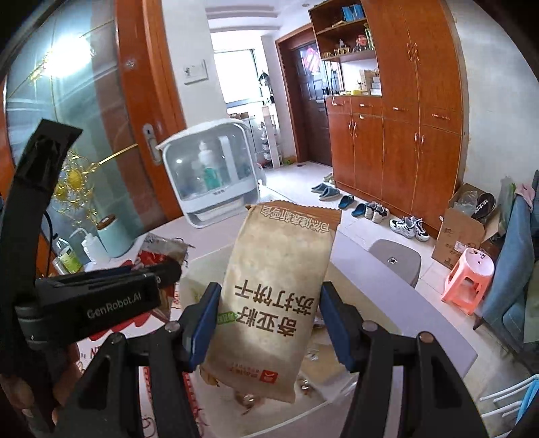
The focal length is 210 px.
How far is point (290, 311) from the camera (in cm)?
9.9
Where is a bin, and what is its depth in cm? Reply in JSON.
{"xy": [199, 270], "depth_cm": 37.7}
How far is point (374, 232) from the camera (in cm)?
154.0
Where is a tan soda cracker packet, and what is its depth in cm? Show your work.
Location: (280, 290)
Edges: (221, 291), (315, 315)
Size in the image = √((315 − 221)² + (315 − 291)²) = 97 px
Real size ≈ 5.1 cm
Distance from the camera = focal length × real size / size in the image = 210 × 5.1 / 97 = 11.0 cm
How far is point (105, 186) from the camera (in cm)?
57.9
